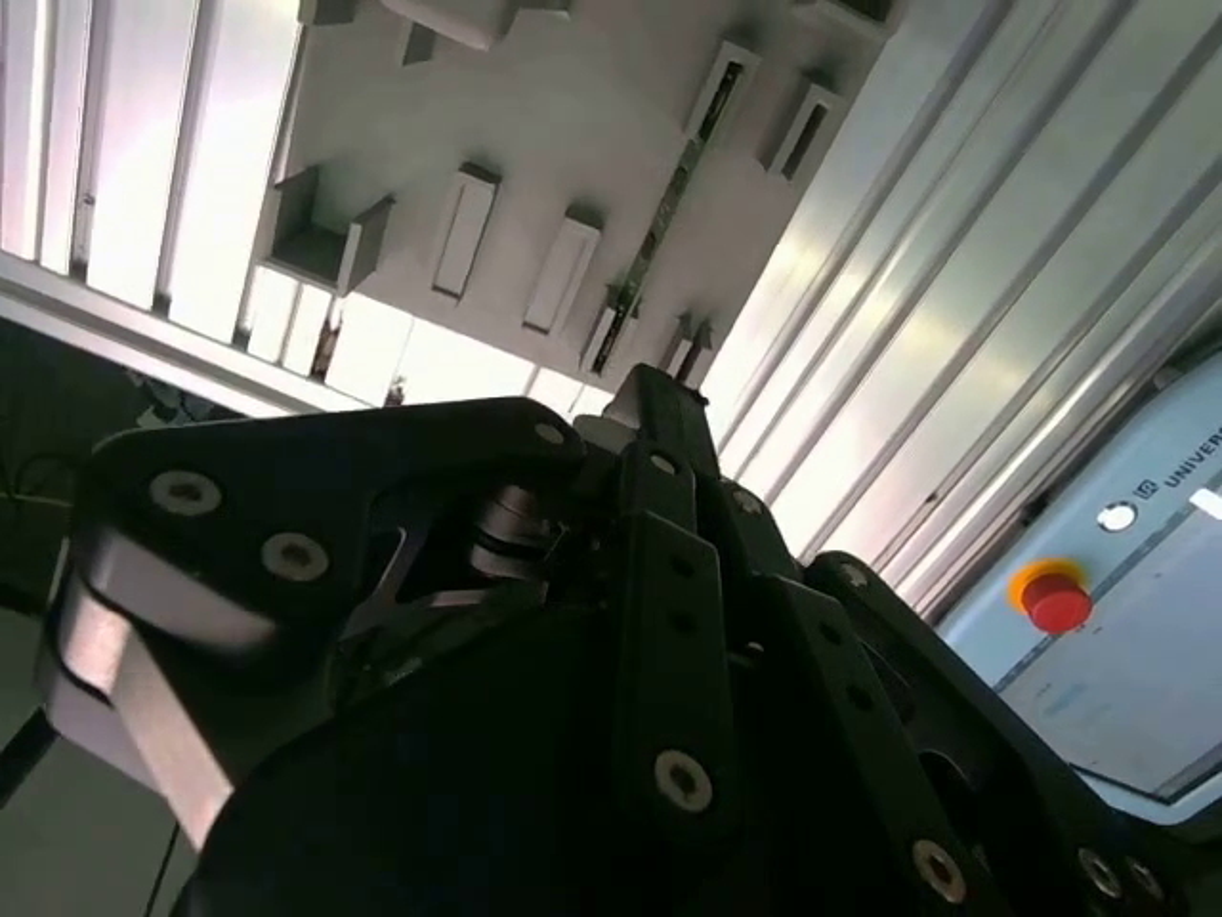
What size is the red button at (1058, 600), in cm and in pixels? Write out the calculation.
Actual span ≈ 2.7 cm
Endpoints: (1035, 625), (1075, 584)
Span in pixels = √((1075 − 1035)² + (625 − 584)²) = 57 px
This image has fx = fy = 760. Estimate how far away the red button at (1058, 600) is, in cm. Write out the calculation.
Depth = focal length × actual span / span in pixels = 760 × 2.7 / 57 = 36.0 cm
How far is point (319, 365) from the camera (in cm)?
38.0
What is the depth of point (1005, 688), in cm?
42.7
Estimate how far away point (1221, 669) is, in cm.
40.9
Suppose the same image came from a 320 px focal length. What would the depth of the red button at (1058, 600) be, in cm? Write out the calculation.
Depth = focal length × actual span / span in pixels = 320 × 2.7 / 57 = 15.2 cm
